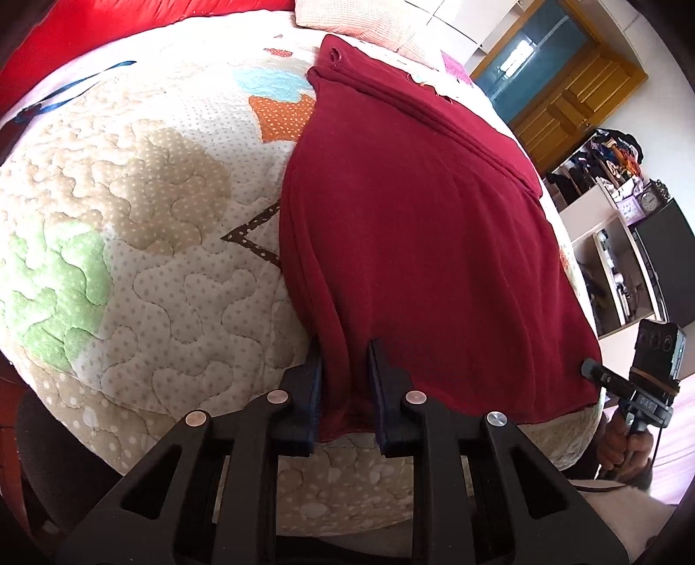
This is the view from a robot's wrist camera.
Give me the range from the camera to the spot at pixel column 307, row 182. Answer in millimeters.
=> 149 millimeters
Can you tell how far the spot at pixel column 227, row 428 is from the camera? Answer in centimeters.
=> 6.6 centimeters
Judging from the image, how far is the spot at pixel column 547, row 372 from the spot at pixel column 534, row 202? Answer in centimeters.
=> 27.9 centimeters
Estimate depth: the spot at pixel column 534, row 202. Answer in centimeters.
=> 32.0 centimeters
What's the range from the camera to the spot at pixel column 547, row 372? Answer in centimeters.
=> 17.0 centimeters
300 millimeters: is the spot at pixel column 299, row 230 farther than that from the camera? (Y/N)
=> N
